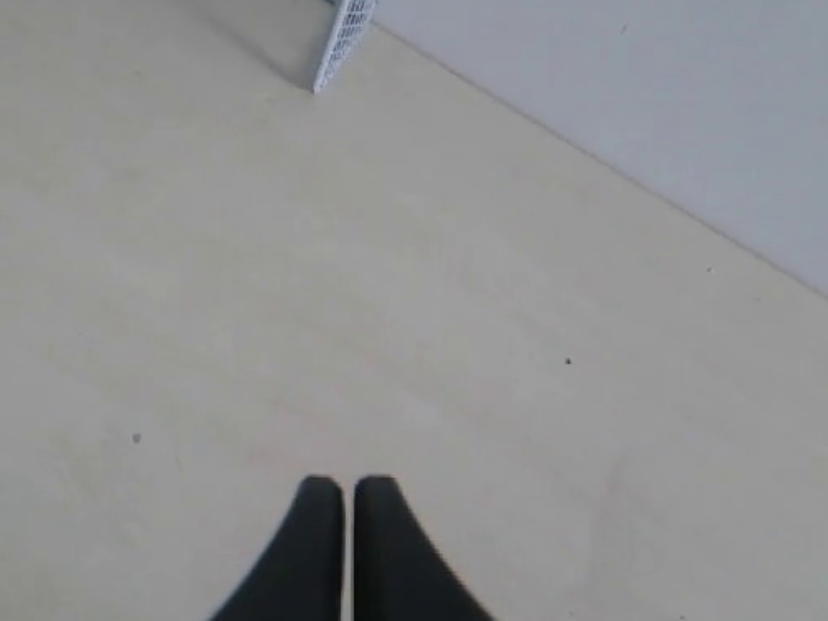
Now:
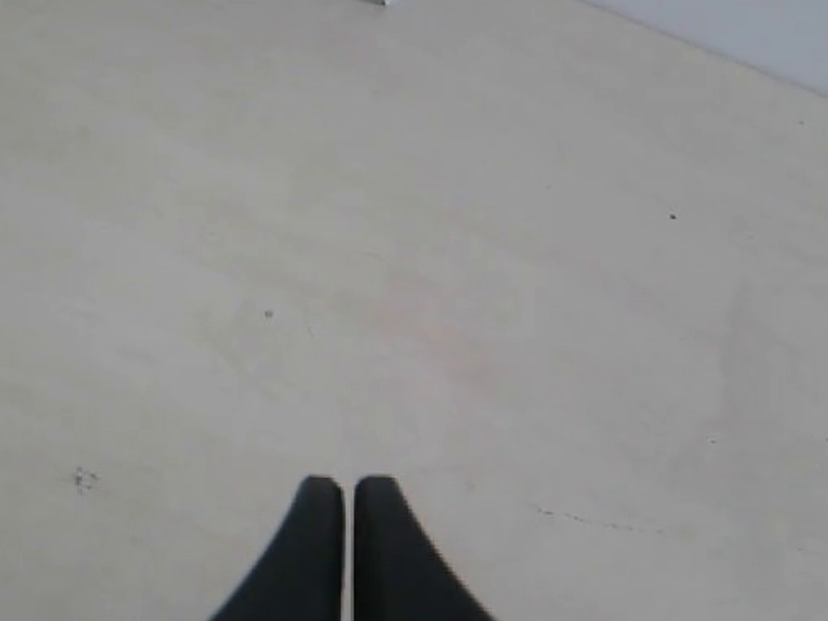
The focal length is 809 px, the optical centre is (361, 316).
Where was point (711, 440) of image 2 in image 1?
[569, 612]
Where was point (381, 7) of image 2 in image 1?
[309, 94]
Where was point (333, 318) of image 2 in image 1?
[204, 449]
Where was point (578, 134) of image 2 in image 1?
[489, 260]
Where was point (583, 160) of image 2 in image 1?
[490, 290]
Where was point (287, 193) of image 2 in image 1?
[176, 299]
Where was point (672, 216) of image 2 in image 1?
[568, 361]
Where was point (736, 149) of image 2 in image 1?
[642, 292]
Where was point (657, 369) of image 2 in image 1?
[528, 530]
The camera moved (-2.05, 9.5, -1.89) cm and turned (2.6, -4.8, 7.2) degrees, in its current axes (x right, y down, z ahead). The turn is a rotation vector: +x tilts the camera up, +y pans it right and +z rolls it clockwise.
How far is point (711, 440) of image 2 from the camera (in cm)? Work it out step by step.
Match in image 1: (569, 612)
Lens distortion: small
Corrected for the turn = (569, 612) rotated by (-2.6, 4.8, -7.2) degrees = (687, 629)
Shift in y = 629 − 440 = 189 px
Pixels from centre = 629 − 316 = 313 px
Depth = (focal length × move down − pixels from centre × move ahead) ÷ shift = (809 × 9.5 − 313 × (-1.89)) ÷ 189 = (7685.5 − (-591.57)) ÷ 189 = 8277.07 ÷ 189 = 43.8 cm
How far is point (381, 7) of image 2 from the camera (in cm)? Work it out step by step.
Match in image 1: (309, 94)
Lens distortion: small
Corrected for the turn = (309, 94) rotated by (-2.6, 4.8, -7.2) degrees = (352, 137)
Shift in y = 137 − 7 = 130 px
Pixels from centre = 137 − 316 = -179 px
Depth = (focal length × move down − pixels from centre × move ahead) ÷ shift = (809 × 9.5 − (-179) × (-1.89)) ÷ 130 = (7685.5 − 338.31) ÷ 130 = 7347.19 ÷ 130 = 56.5 cm
